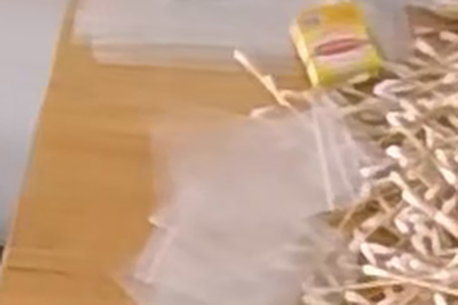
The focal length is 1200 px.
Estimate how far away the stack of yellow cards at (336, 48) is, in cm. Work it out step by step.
Edge pixels: (317, 4), (350, 82)
True size ≈ 5.0 cm
Apparent size = √((350 − 317)² + (82 − 4)²) = 85 px
Depth = focal length × true size / apparent size = 1200 × 5.0 / 85 = 70.6 cm
